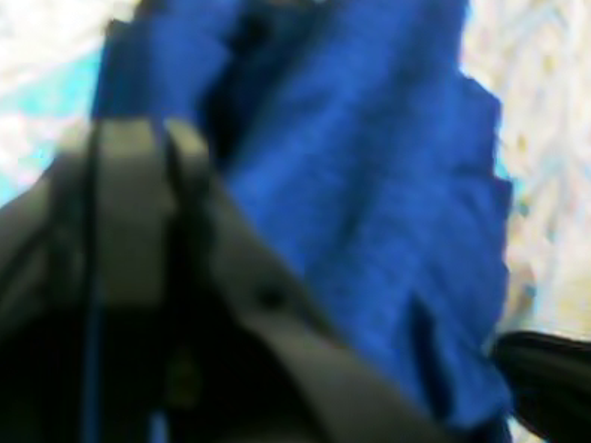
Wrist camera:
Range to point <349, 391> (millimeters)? around 76 mm
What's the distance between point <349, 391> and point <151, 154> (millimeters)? around 48 mm
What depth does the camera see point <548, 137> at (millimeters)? around 473 mm
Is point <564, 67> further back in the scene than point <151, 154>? yes
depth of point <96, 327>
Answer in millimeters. around 93 mm
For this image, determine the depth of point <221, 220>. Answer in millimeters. around 102 mm
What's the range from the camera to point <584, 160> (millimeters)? around 531 mm
